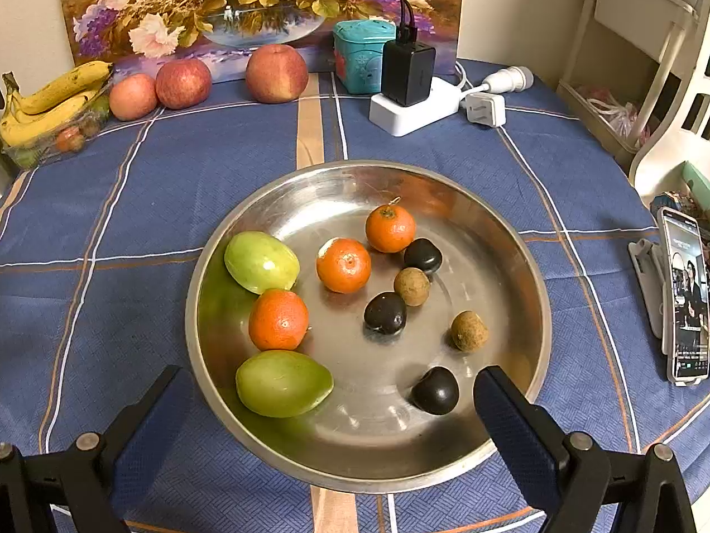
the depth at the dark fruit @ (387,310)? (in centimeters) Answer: Depth: 20.6 centimeters.
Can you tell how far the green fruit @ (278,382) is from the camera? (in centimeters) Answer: Roughly 17.0 centimeters from the viewpoint.
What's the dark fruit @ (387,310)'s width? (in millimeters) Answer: I'd say 26 millimeters.
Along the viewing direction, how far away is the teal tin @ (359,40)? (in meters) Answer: 0.321 meters, roughly.
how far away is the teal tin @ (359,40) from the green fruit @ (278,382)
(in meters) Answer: It's about 0.357 meters.
